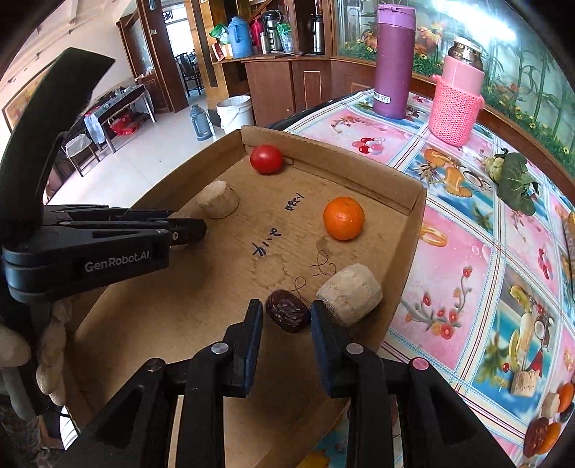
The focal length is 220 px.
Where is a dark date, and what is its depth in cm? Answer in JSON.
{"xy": [288, 316], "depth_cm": 12.3}
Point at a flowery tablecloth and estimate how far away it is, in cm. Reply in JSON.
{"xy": [467, 259], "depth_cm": 14.4}
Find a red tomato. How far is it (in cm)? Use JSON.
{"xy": [267, 159], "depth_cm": 20.1}
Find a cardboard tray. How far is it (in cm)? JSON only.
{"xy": [406, 194], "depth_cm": 15.9}
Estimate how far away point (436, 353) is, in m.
0.111
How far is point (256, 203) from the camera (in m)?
0.193
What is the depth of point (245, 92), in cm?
162.9
